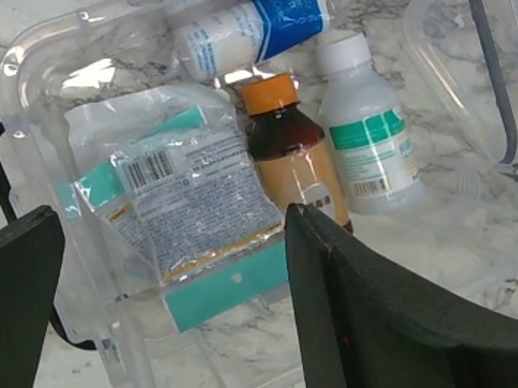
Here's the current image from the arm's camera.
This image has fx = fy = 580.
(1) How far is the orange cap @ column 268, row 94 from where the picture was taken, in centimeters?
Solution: I'd say 30.8 cm.
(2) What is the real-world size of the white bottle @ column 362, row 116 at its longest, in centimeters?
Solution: Somewhere around 9.7 cm.
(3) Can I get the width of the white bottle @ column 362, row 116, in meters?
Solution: About 0.041 m across.
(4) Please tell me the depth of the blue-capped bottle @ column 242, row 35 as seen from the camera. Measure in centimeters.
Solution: Around 30.3 cm.
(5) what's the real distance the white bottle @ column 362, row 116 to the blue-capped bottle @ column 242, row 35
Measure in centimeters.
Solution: About 7.9 cm apart.
